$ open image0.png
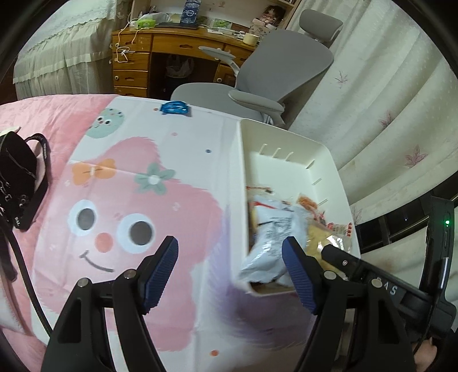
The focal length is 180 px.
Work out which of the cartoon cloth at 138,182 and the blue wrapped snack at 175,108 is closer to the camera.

the cartoon cloth

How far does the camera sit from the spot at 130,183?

approximately 29 cm

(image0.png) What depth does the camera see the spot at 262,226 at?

approximately 21 cm

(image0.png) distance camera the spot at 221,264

approximately 27 cm

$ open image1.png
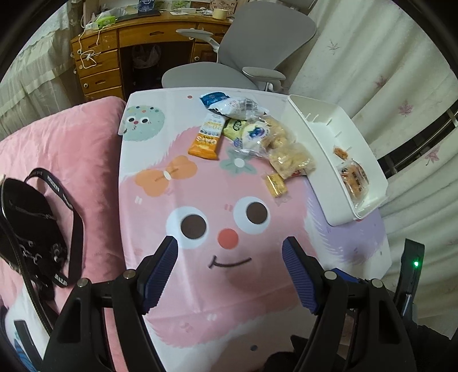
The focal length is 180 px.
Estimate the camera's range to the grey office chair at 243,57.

approximately 71 cm

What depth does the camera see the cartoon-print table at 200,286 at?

approximately 23 cm

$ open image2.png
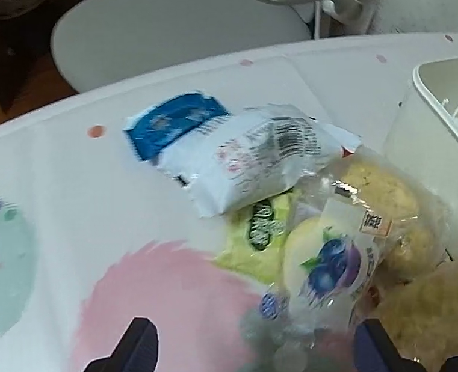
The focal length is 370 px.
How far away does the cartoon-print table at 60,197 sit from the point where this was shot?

approximately 25 cm

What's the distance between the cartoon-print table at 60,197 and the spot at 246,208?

approximately 14 cm

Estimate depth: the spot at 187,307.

approximately 22 cm

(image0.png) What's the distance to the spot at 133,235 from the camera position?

approximately 25 cm

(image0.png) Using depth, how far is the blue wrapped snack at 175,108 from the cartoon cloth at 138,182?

approximately 22 cm

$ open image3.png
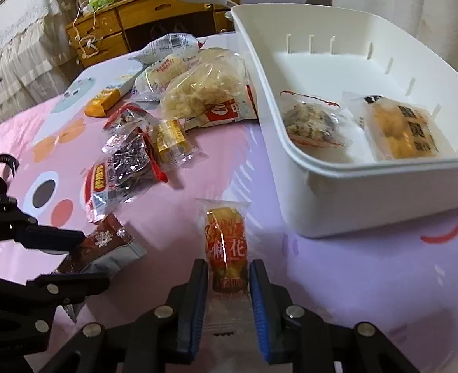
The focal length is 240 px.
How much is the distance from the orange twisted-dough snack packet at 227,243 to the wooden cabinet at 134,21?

approximately 134 cm

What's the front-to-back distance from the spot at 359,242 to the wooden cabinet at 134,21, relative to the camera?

approximately 81 cm

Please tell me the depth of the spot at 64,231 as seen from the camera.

approximately 14 cm

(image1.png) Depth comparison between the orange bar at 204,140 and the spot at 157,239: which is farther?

the orange bar at 204,140

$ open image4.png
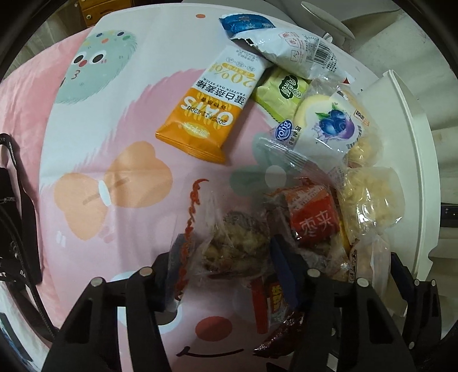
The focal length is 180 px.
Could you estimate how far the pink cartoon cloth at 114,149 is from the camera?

approximately 11 cm

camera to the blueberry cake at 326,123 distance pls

approximately 11 cm

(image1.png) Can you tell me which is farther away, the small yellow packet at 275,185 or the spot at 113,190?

the spot at 113,190

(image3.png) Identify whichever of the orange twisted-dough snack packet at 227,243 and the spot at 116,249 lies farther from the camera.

the spot at 116,249

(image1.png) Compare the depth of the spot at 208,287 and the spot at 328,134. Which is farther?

the spot at 328,134

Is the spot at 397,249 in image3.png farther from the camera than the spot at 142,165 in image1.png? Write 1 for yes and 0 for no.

0

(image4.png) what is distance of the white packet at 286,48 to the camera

approximately 10 cm

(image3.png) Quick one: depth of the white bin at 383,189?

approximately 10 cm

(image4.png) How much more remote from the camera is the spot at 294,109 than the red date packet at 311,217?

approximately 2 cm

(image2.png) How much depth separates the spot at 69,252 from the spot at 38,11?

approximately 95 cm

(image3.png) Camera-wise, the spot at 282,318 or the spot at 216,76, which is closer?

the spot at 282,318

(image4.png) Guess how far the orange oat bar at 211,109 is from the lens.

approximately 11 cm

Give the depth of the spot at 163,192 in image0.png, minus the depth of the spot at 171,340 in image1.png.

12 cm

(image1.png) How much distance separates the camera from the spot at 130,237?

approximately 24 cm

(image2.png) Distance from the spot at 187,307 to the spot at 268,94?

approximately 19 cm

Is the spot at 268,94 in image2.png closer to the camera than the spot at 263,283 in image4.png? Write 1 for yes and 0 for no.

0

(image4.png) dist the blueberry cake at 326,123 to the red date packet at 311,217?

approximately 7 cm

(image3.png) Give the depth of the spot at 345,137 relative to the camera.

approximately 21 cm

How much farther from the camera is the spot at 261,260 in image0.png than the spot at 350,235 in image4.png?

6 cm

